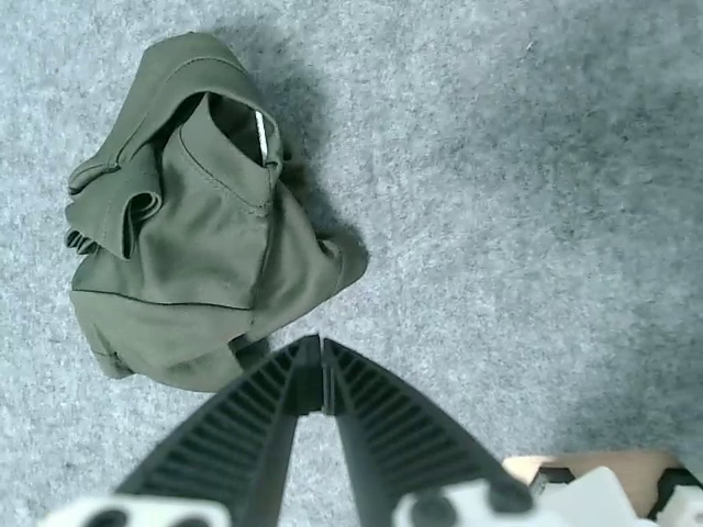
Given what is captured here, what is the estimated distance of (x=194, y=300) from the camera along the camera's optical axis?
228 millimetres

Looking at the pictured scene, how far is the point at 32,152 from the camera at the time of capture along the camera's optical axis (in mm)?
305

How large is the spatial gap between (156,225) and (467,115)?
0.153 meters

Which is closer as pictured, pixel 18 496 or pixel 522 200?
pixel 522 200

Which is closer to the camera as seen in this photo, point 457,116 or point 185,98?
point 185,98

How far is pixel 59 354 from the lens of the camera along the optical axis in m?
0.315

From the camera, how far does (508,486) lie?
80mm

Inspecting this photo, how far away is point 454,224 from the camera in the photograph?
24.4 cm

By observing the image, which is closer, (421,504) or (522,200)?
(421,504)

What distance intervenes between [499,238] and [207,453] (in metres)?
0.185

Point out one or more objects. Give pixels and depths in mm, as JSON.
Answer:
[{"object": "crumpled olive shirt", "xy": [181, 253], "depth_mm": 228}]

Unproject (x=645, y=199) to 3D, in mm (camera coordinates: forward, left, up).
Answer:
(221, -131, 29)

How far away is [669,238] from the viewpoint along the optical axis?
220 millimetres

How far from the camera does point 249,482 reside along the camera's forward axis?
0.081m

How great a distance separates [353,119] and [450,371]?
137mm

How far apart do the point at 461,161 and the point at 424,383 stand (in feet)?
0.371

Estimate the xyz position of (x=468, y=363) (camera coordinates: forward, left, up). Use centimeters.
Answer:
(24.7, -5.9, -4.9)

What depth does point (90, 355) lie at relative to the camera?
1.012 feet
